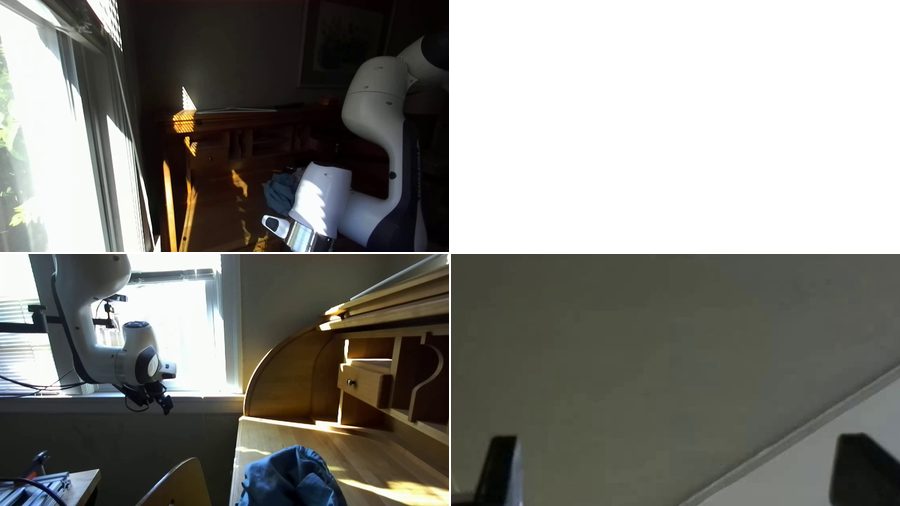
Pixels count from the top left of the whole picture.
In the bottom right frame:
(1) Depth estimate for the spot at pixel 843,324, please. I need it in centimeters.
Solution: 45.5 centimeters.
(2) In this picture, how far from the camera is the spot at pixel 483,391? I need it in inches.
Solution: 19.8 inches.
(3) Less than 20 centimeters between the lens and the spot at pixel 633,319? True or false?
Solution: False.
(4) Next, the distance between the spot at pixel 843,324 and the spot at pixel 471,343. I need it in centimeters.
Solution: 32.5 centimeters.
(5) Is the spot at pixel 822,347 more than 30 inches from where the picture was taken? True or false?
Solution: False.
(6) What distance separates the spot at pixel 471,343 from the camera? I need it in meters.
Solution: 0.541 meters.
